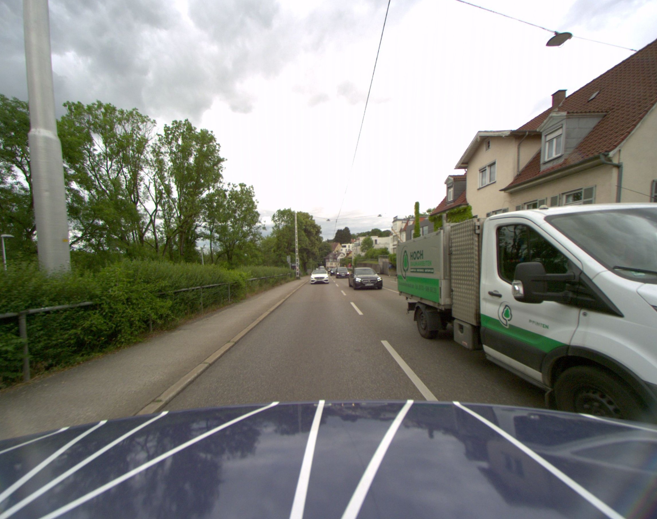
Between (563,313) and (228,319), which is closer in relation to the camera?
(563,313)

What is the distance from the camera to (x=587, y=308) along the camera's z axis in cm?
244

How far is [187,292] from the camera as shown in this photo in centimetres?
747

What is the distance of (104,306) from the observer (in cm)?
452

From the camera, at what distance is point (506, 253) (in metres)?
3.38

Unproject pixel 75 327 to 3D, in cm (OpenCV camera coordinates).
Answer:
(-410, 110, 408)

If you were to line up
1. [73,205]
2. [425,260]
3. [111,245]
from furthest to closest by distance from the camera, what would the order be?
[111,245] → [73,205] → [425,260]

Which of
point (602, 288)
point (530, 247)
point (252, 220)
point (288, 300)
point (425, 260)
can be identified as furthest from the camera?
point (252, 220)

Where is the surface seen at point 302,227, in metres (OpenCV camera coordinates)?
(-5.39, -6.54, 53.62)

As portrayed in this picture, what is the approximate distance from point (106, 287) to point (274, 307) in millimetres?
6273

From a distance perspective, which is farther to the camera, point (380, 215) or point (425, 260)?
point (380, 215)

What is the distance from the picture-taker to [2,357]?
3.05m

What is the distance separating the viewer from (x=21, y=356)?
3246mm

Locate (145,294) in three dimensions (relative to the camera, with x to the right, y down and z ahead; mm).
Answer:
(-4008, 756, 5567)

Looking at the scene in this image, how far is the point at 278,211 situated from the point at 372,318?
159ft

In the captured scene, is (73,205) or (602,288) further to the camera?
(73,205)

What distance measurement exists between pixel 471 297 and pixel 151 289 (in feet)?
22.0

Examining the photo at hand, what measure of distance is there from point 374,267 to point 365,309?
54.3 metres

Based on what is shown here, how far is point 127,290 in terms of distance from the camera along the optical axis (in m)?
5.38

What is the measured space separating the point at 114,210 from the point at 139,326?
22.6 meters

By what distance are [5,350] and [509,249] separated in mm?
6741

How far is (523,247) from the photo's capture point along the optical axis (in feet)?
12.2

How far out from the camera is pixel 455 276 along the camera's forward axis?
4243 mm
